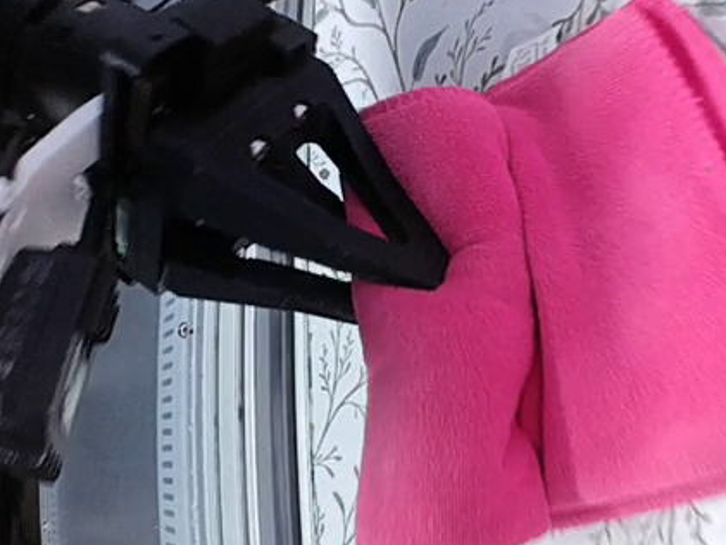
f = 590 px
**depth of point <406, 80>
1. 462 millimetres
2. 259 millimetres
3. 145 millimetres**
2.

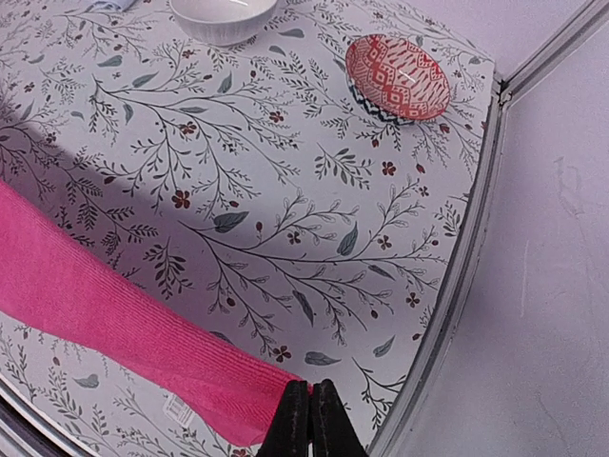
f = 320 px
**depth of point <569, 251>
1. 224 millimetres
2. 676 millimetres
3. 389 millimetres
4. 1172 millimetres**
1.

